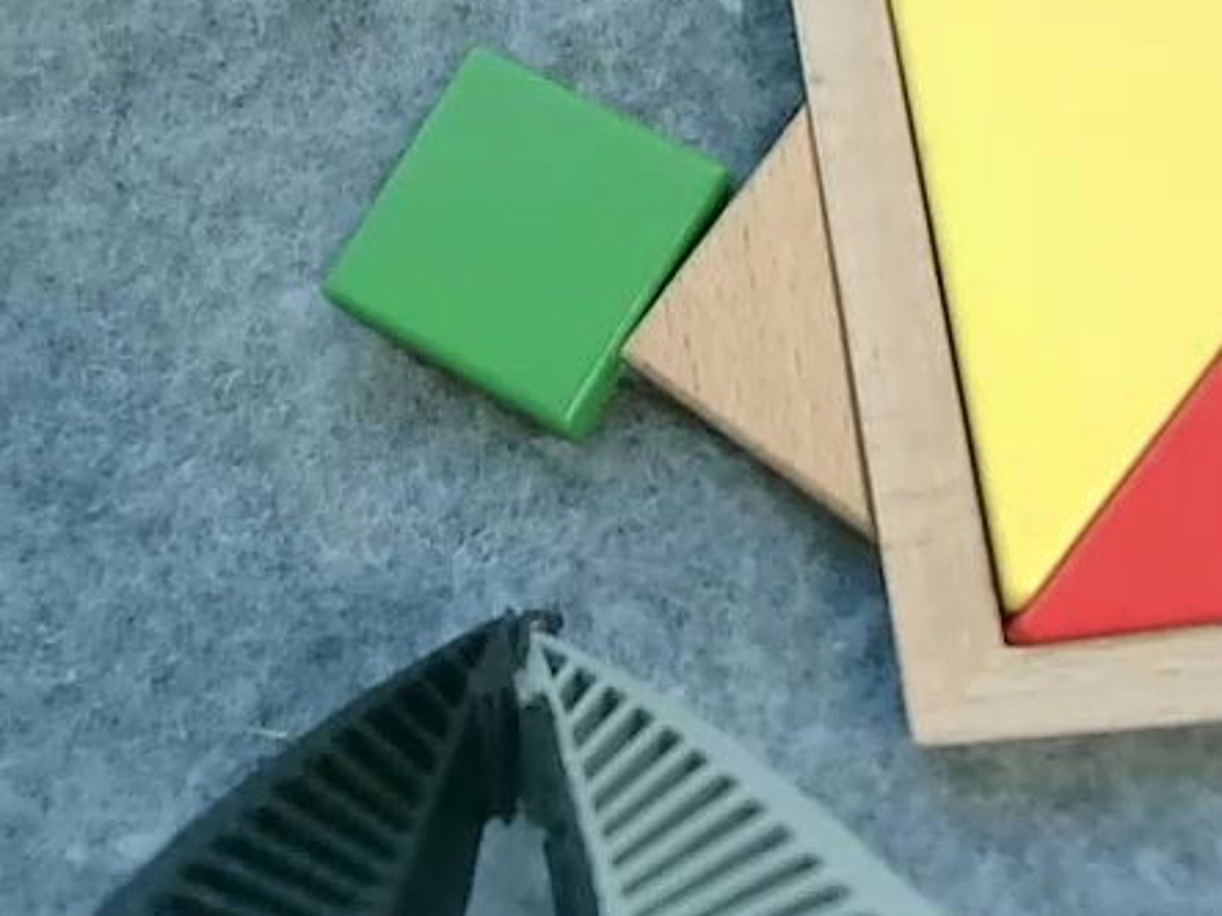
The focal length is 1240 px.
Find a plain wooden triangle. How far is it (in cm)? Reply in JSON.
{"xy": [770, 332], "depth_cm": 13.8}
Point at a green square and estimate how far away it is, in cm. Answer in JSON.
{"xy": [528, 235], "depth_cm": 14.5}
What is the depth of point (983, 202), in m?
0.13
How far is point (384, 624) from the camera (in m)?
0.15
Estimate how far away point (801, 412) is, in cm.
13.5
